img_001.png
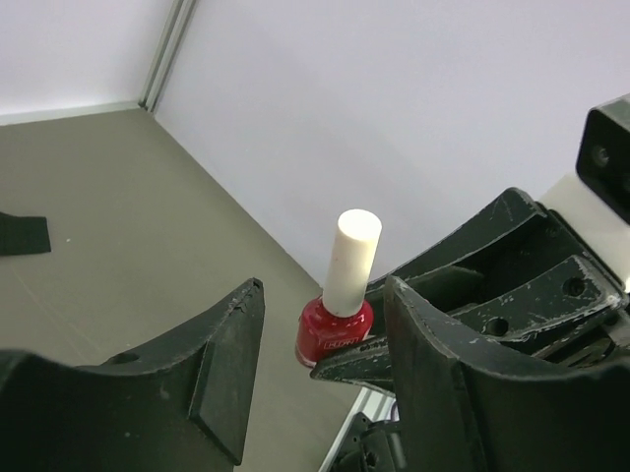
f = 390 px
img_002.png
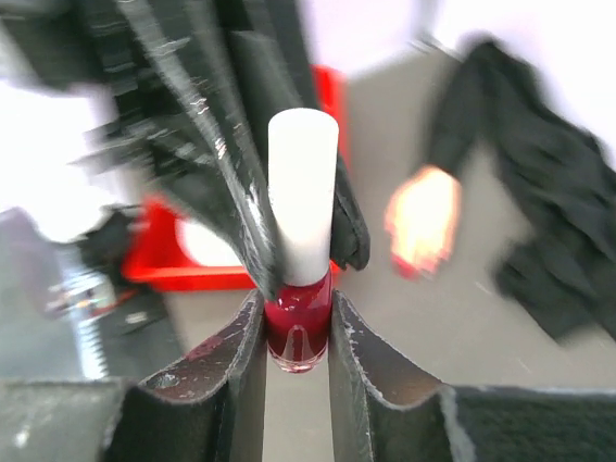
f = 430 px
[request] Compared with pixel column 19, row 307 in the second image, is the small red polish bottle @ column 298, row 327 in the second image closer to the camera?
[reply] Yes.
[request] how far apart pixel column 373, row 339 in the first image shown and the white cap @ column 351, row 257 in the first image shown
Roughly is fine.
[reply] Looks like 5 centimetres.
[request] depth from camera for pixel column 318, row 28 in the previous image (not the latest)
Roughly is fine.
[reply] Maybe 63 centimetres.
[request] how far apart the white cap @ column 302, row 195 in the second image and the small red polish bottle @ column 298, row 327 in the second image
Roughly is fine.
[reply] About 4 centimetres apart.
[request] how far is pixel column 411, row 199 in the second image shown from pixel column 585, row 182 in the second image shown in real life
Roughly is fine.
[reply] It's about 24 centimetres.
